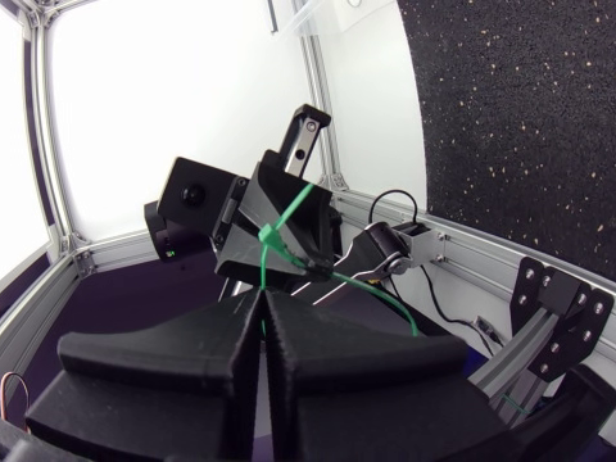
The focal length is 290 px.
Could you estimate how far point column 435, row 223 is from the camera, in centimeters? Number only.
47.2
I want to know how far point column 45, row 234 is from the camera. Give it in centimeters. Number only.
49.2
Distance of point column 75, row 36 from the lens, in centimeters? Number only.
44.6
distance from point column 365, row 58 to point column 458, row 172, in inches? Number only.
13.0
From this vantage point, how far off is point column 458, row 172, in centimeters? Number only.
42.1
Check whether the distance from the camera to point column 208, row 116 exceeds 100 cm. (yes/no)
no
